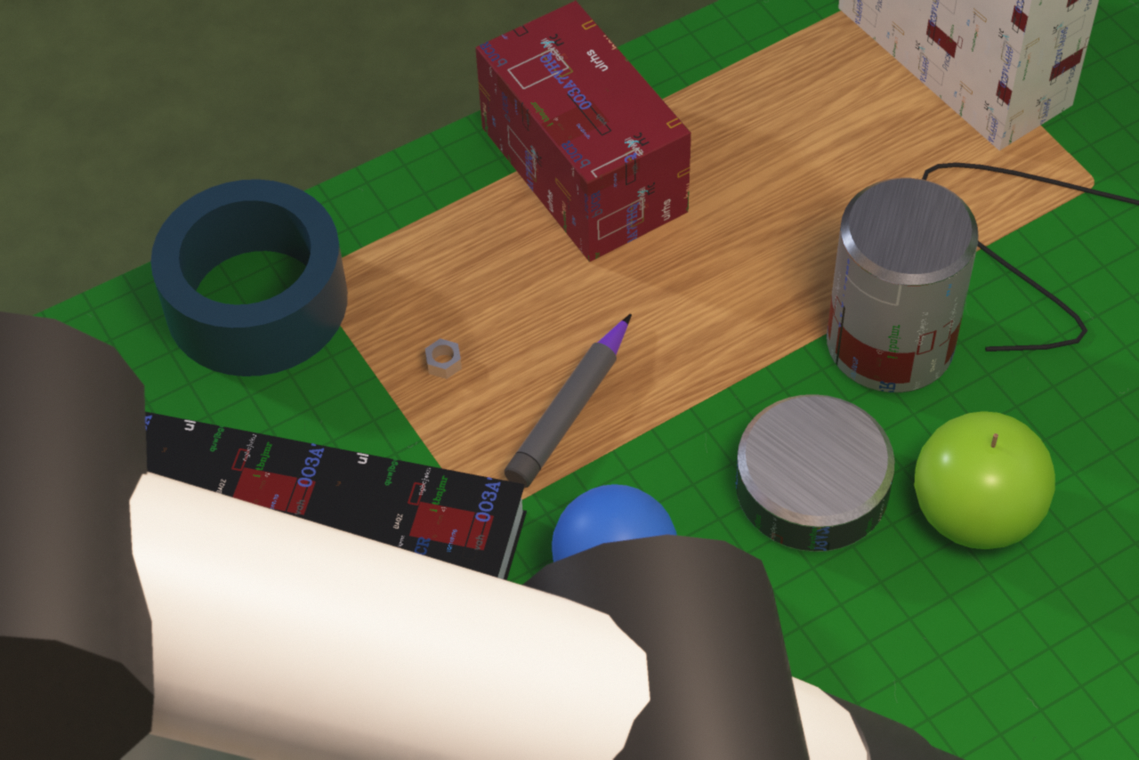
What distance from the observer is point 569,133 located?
125.8 centimetres

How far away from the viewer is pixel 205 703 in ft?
1.871

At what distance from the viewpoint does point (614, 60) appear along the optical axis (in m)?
1.290

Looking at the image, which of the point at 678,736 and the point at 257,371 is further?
the point at 257,371

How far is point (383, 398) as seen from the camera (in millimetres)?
1247

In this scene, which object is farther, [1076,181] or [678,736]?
[1076,181]

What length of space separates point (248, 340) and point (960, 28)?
464 millimetres

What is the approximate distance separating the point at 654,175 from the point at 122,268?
1299mm

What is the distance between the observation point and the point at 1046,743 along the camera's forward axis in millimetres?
1115

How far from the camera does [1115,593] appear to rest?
1.164m

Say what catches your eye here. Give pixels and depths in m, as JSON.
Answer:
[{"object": "nut", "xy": [443, 350], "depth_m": 1.259}, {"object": "can", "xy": [900, 284], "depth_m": 1.153}]

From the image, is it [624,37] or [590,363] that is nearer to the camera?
[590,363]

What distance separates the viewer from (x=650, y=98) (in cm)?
127.3

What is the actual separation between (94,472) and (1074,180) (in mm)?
898

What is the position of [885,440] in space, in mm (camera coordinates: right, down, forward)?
(172, 33, 1183)

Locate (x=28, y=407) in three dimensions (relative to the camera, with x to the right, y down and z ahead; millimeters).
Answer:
(-137, 7, 548)

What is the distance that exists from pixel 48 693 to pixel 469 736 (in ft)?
0.402

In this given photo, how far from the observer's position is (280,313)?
122.3 centimetres
